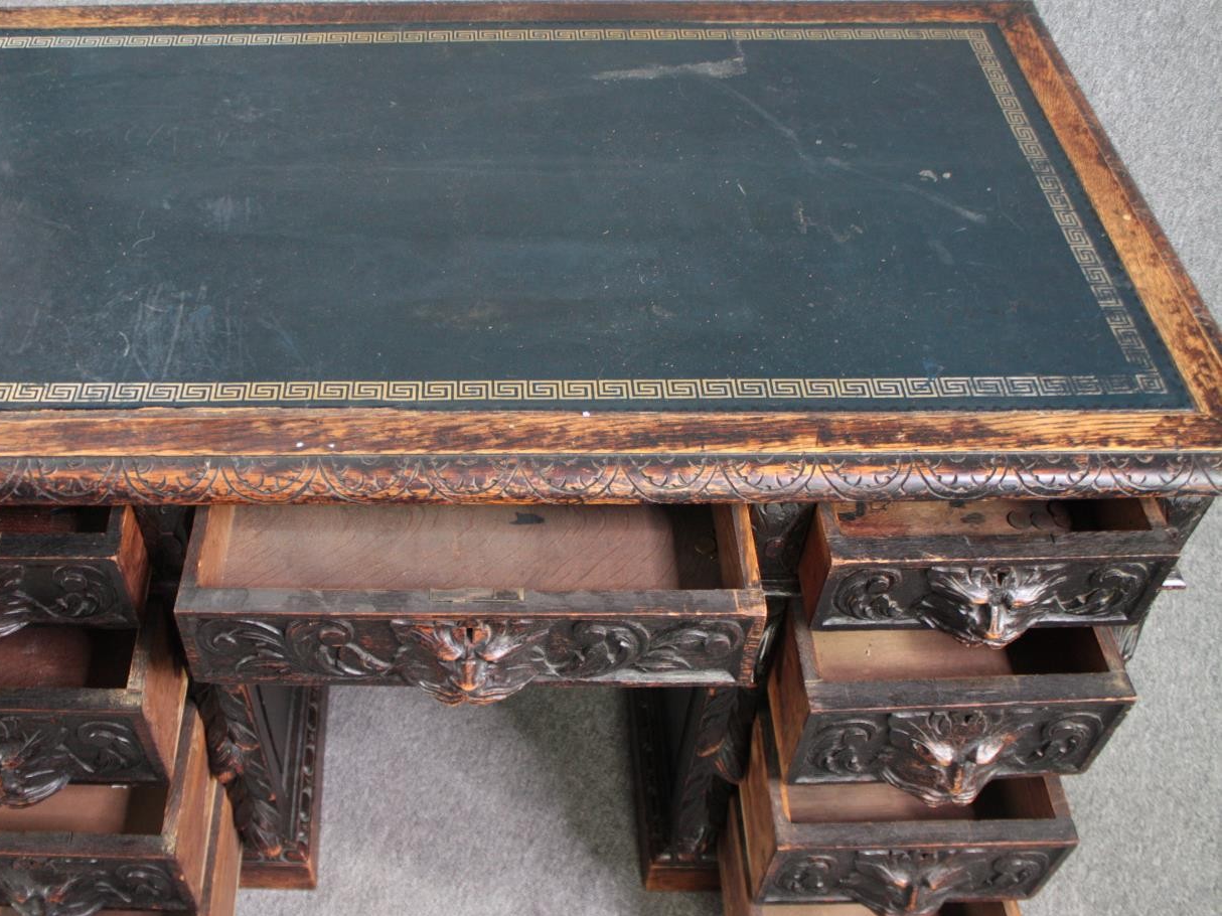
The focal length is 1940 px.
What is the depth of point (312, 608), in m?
1.534
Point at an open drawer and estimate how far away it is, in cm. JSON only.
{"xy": [470, 596], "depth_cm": 154.0}
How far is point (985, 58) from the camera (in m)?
1.920
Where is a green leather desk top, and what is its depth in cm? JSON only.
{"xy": [475, 223], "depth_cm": 173.8}
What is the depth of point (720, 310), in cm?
165.3
